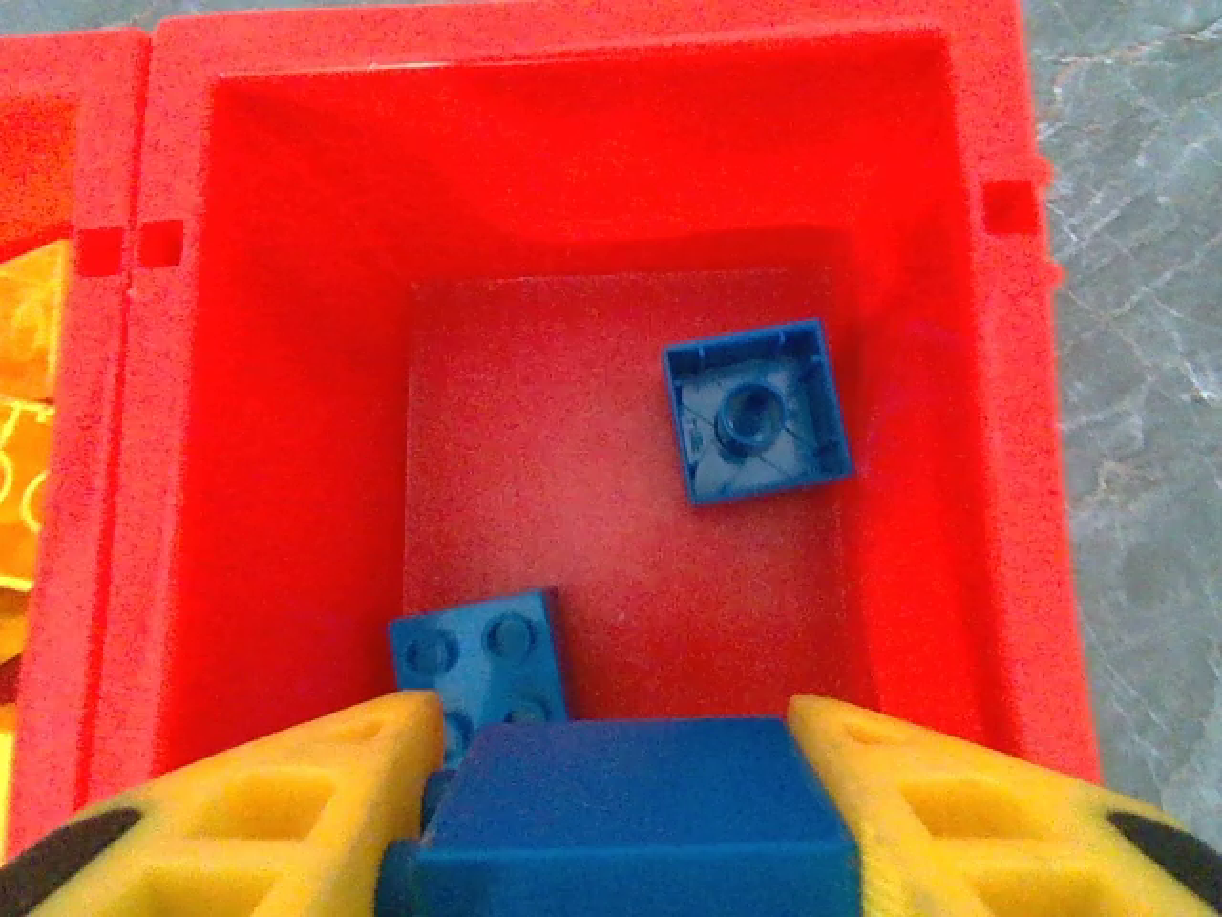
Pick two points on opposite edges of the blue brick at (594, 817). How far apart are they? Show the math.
Physical size ≈ 3.8 cm
Edge pixels: (428, 817), (841, 817)
Size in pixels = 841 − 428 = 413 px
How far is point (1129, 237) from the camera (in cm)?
16.9
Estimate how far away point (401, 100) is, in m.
0.107
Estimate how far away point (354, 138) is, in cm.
11.5
